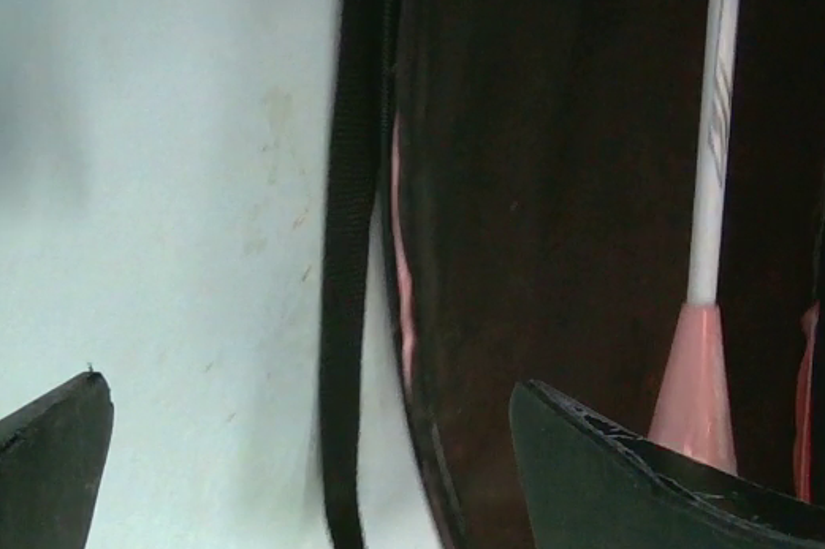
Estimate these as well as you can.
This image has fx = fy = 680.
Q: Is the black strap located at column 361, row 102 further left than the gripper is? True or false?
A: False
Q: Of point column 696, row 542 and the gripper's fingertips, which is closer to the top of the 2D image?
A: The gripper's fingertips
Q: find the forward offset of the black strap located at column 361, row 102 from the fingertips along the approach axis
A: 10.2 centimeters
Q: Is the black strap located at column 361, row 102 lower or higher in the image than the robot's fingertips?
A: Higher
